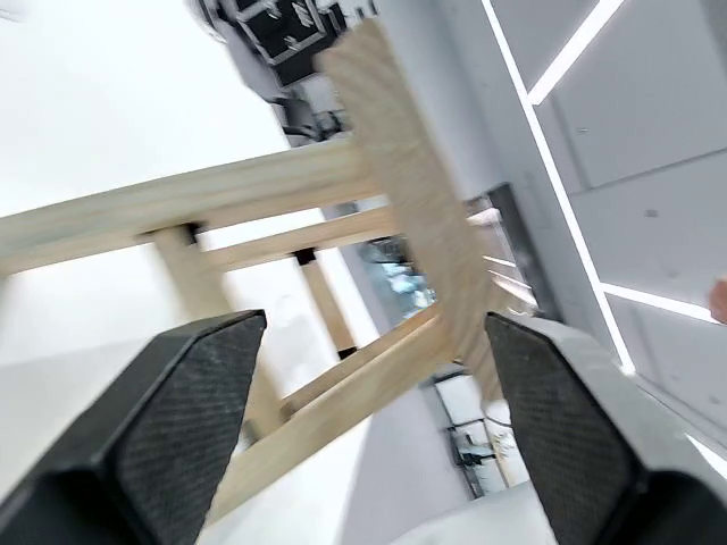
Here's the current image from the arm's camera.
Estimate the distance that separates the crossbars at pixel (284, 187) and the surface at (209, 348). Measure in cm. -> 7.4 cm
Where along the depth axis is the crossbars at pixel (284, 187), counting from the camera? Measure in cm. -> 12.6 cm
How much distance separates the camera from the surface at (53, 214)? Measure in cm. -> 13.2 cm
How far is the surface at (318, 167) located from the surface at (35, 21)? Measure in cm. -> 35.9 cm
